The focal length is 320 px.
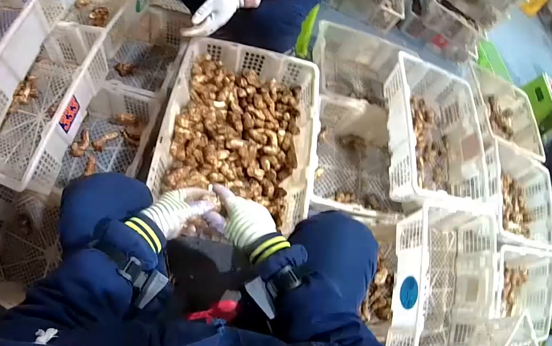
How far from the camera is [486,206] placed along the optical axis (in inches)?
34.79

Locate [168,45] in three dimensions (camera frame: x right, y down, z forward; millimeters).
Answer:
(-403, -500, 1136)

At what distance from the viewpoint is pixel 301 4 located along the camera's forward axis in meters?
0.754

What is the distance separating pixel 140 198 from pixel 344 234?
1.228 ft

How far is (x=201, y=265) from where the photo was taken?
2.931 ft

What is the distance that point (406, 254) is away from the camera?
85.3 centimetres

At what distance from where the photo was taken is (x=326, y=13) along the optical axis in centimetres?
151.8

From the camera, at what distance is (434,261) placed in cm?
94.3

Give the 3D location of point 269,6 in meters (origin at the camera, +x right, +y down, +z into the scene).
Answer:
(-0.001, -0.406, 0.723)

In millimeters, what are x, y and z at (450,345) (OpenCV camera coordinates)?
(624, 569, 865)

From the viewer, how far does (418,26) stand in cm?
144.0

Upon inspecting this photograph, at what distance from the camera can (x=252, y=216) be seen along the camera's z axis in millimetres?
539

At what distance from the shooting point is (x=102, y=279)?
1.215 feet
